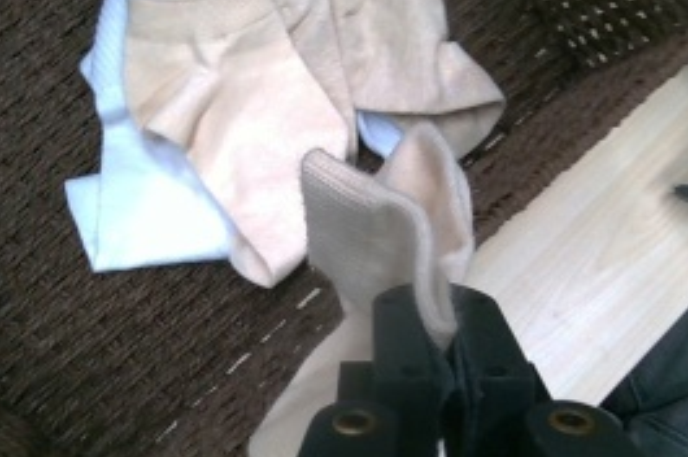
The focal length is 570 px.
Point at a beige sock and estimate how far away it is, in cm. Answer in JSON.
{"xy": [221, 89], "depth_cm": 27.7}
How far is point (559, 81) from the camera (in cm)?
35.4
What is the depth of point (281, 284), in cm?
31.8
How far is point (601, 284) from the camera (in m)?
0.380
